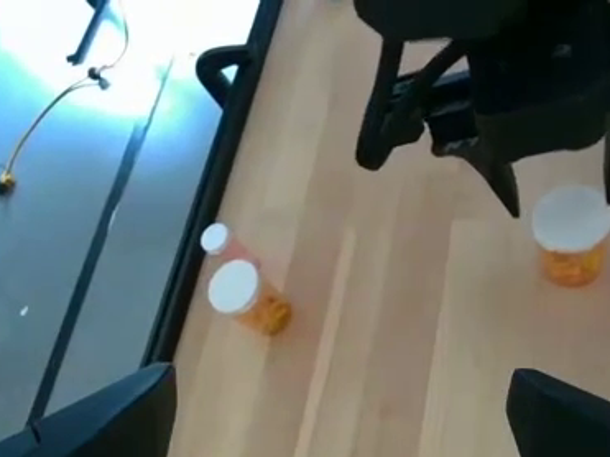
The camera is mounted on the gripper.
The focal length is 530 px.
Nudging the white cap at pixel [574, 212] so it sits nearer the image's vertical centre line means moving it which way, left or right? left
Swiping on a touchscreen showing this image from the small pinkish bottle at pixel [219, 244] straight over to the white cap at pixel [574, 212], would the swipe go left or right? right
